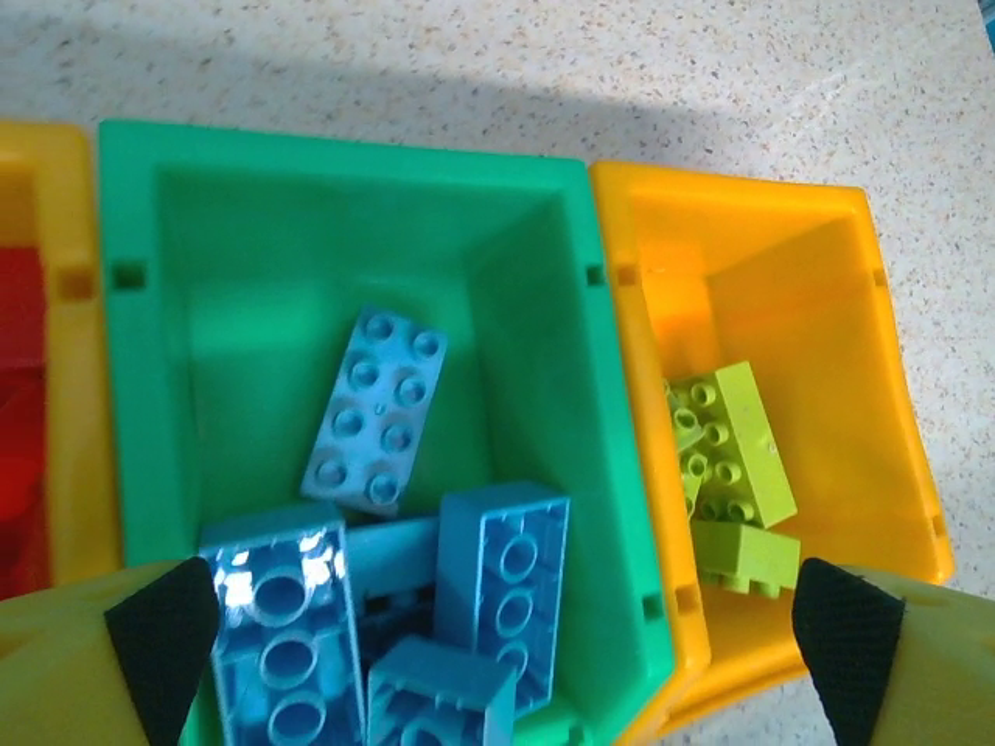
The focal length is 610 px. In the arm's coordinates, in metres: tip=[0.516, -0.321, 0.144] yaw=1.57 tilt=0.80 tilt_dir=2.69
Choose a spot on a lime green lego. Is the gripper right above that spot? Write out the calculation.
Lime green lego: at (743, 558)
Going straight down, the gripper lands at: (377, 556)
Gap right in the image ≈ 0.137 m
Gap up in the image ≈ -0.004 m
Image right, in the arm's axes = (cos(yaw), sin(yaw)) = (cos(1.57), sin(1.57)) = (0.001, 1.000)
Image up, in the arm's axes = (-sin(yaw), cos(yaw)) = (-1.000, 0.001)
Move = gap right × image right + gap up × image up = 0.137 × (0.001, 1.000) + (-0.004) × (-1.000, 0.001) = (0.004, 0.137) m
New position = tip + move = (0.516, -0.321) + (0.004, 0.137) = (0.520, -0.184) m
Distance to move = √(0.004² + 0.137²) = 0.137 m
Lined up (within 0.02 m)? 0.137 ≥ 0.02, so no
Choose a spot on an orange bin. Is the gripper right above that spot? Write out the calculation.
Orange bin: at (734, 271)
Going straight down, the gripper lands at: (377, 556)
Gap right in the image ≈ 0.155 m
Gap up in the image ≈ 0.117 m
Image right, in the arm's axes = (cos(yaw), sin(yaw)) = (cos(1.57), sin(1.57)) = (0.001, 1.000)
Image up, in the arm's axes = (-sin(yaw), cos(yaw)) = (-1.000, 0.001)
Move = gap right × image right + gap up × image up = 0.155 × (0.001, 1.000) + 0.117 × (-1.000, 0.001) = (-0.117, 0.155) m
New position = tip + move = (0.516, -0.321) + (-0.117, 0.155) = (0.399, -0.166) m
Distance to move = √((-0.117)² + 0.155²) = 0.194 m
Lined up (within 0.02 m)? 0.194 ≥ 0.02, so no
